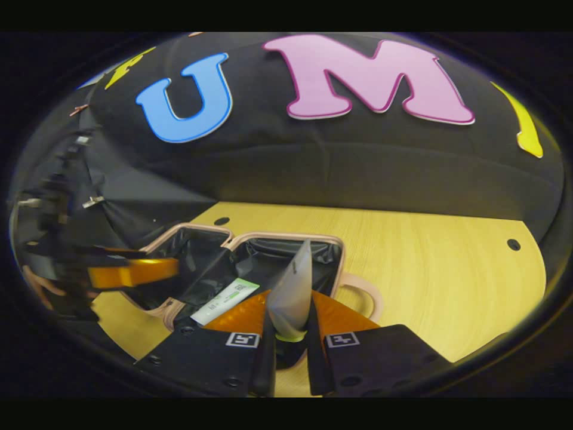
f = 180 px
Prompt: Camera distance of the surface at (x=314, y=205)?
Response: 0.530 m

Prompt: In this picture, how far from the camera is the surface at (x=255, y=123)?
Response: 0.354 m

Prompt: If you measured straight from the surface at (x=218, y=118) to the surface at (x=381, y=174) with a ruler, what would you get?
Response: 0.413 m

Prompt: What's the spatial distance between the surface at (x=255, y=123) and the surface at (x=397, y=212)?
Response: 0.445 m

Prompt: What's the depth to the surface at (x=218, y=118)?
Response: 0.354 m

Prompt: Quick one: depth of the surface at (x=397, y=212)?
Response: 0.433 m

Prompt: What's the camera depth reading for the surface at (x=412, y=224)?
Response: 0.378 m

